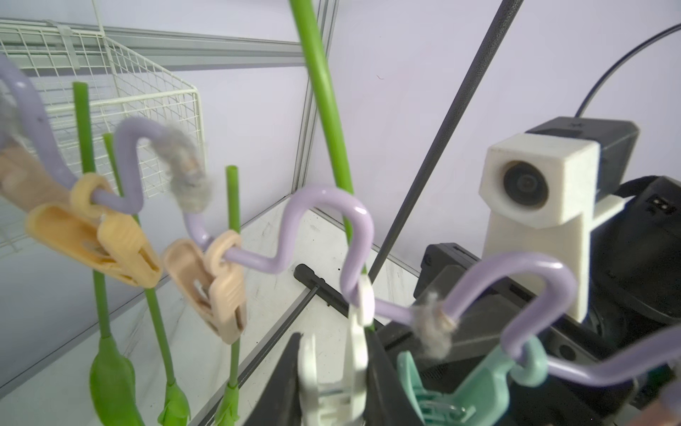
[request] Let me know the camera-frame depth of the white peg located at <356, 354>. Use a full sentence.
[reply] The picture puts the white peg located at <356, 354> at a depth of 7.4cm.
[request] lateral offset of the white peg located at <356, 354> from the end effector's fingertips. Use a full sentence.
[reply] Relative to the jaws, the side-to-side position of the white peg located at <356, 354> is 0.7cm to the right.
